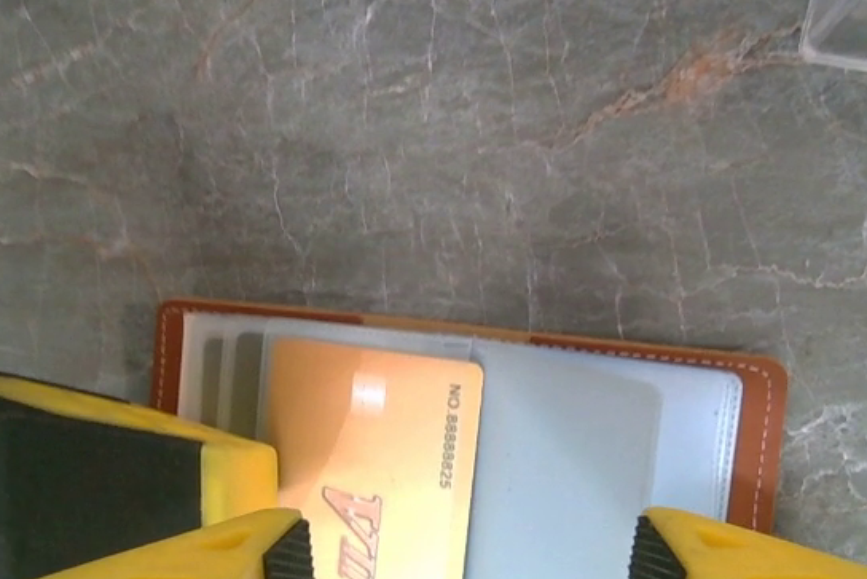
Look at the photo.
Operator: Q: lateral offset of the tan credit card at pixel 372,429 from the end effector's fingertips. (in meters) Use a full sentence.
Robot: The off-center distance of the tan credit card at pixel 372,429 from the gripper centerline is 0.024m left.
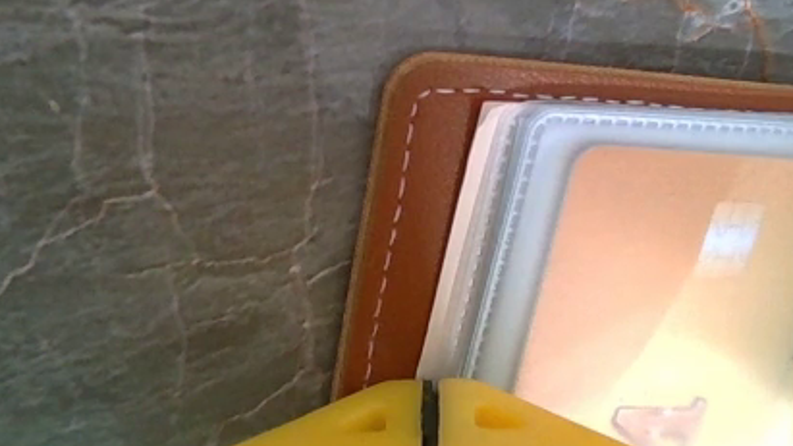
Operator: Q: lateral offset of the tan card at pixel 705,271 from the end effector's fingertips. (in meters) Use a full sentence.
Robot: The off-center distance of the tan card at pixel 705,271 from the gripper centerline is 0.036m right.
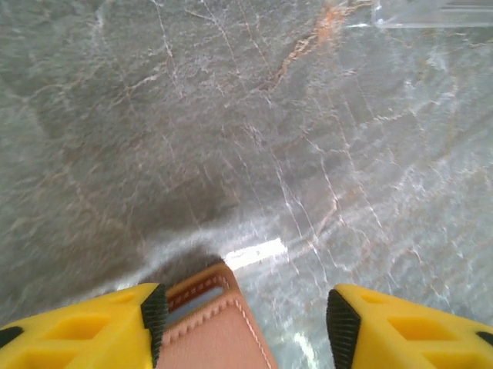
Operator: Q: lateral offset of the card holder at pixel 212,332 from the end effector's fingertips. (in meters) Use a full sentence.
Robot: The off-center distance of the card holder at pixel 212,332 from the gripper centerline is 0.011m left.
